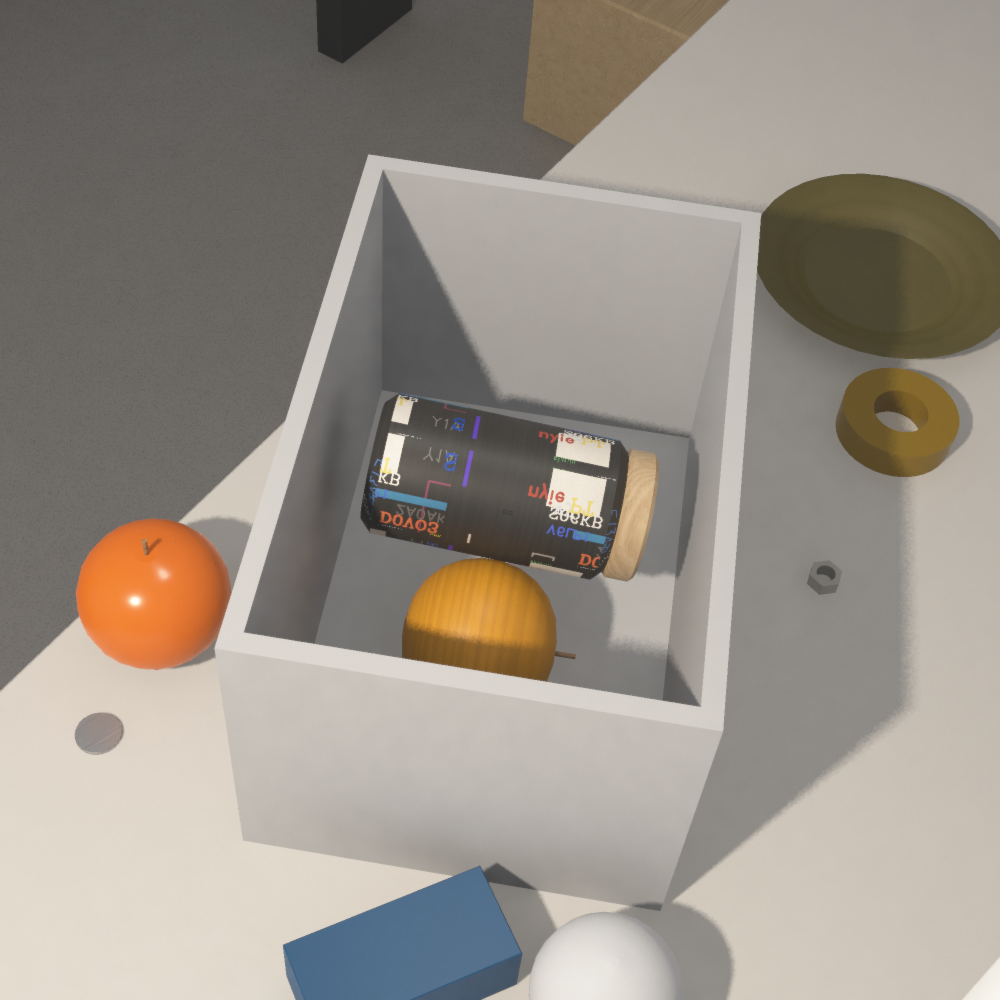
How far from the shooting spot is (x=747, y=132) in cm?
110.0

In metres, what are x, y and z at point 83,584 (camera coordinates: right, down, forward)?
(-0.203, 0.041, 0.773)

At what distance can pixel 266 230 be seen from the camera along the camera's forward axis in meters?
2.19

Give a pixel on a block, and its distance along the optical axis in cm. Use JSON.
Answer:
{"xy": [412, 948], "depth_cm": 68.8}

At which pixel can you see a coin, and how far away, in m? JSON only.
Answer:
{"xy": [98, 733], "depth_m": 0.782}

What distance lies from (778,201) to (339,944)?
1.879 ft

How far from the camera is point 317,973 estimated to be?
0.68m

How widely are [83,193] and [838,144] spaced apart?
139.5 cm

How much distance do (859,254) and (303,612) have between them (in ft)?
1.53

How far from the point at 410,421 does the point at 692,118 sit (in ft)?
1.51

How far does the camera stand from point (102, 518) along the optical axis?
6.156 feet

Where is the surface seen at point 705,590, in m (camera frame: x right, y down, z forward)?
(0.087, 0.038, 0.674)

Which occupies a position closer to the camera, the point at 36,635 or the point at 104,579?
the point at 104,579

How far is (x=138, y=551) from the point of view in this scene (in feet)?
2.52

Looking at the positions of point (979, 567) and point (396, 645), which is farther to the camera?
point (979, 567)

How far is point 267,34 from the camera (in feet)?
8.07

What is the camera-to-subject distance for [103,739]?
2.559ft

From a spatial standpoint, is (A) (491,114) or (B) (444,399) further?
(A) (491,114)

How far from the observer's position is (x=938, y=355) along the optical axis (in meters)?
0.95
